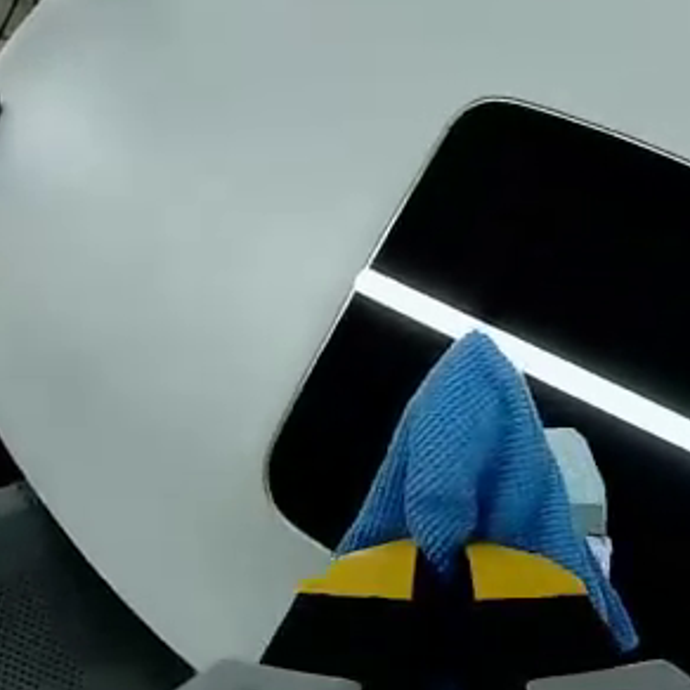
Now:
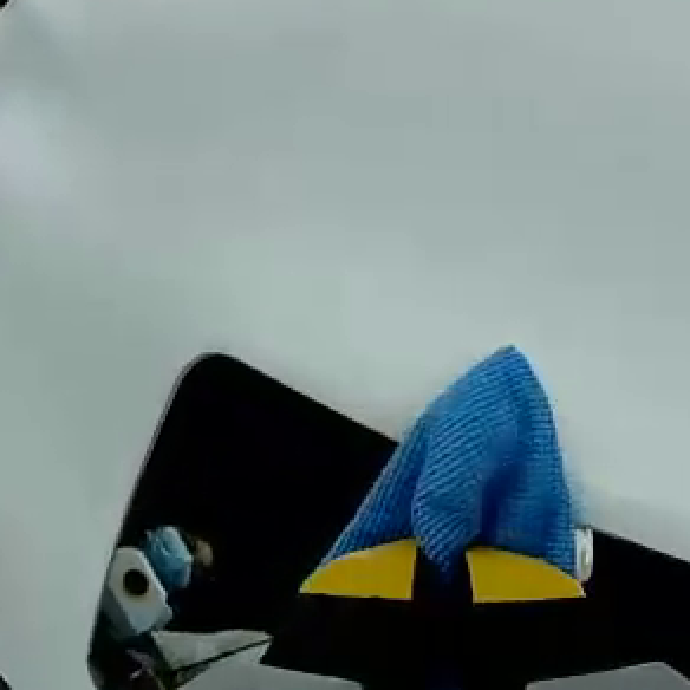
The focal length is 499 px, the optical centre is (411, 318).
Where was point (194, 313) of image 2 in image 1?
[421, 98]
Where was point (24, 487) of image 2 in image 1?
[163, 295]
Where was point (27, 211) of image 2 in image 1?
[182, 53]
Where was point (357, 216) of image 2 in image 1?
[572, 37]
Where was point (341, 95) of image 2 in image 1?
out of view
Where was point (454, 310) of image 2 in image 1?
[669, 99]
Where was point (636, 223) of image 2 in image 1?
out of view
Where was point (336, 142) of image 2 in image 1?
out of view
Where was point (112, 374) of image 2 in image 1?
[315, 156]
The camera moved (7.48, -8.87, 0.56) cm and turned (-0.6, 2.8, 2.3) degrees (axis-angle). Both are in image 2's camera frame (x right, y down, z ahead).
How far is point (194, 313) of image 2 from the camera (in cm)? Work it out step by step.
Same point in image 1: (421, 98)
Lens distortion: too large to triangulate
Depth by eye: about 18.0 cm
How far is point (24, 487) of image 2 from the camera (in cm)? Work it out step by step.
Same point in image 1: (163, 295)
Lens distortion: too large to triangulate
Depth by eye: about 17.5 cm
